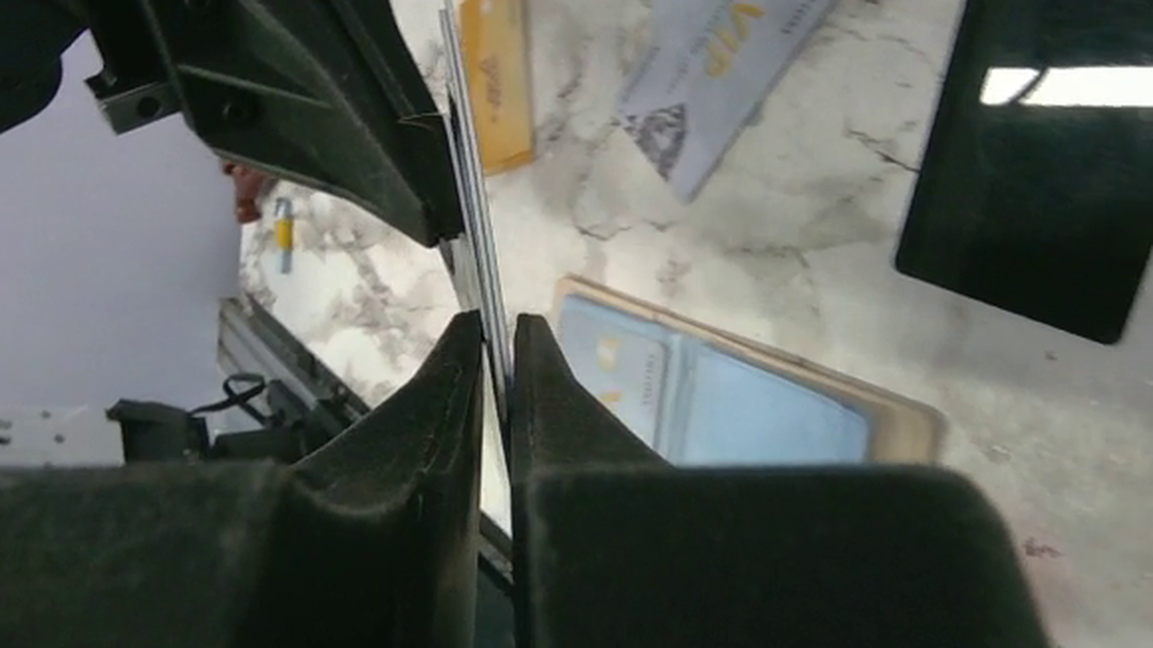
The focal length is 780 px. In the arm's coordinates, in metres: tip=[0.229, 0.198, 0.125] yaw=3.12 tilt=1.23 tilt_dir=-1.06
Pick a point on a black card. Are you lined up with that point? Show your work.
Black card: pixel (1042, 181)
Where the gripper would land if lowered vertically: (855, 317)
Offset right in the image: about 0.050 m
Offset up in the image: about 0.031 m
Image right, in the arm's axes = (cos(yaw), sin(yaw)) = (cos(3.12), sin(3.12)) = (-1.000, 0.022)
Image up, in the arm's axes = (-sin(yaw), cos(yaw)) = (-0.022, -1.000)
Move = offset right * image right + offset up * image up = 0.050 * (-1.000, 0.022) + 0.031 * (-0.022, -1.000) = (-0.051, -0.030) m
New position = tip + move = (0.229, 0.198) + (-0.051, -0.030) = (0.178, 0.168) m
Length of the move = sqrt((-0.051)^2 + (-0.030)^2) = 0.059 m
Lined up (within 0.02 m)? 0.059 >= 0.02, so no
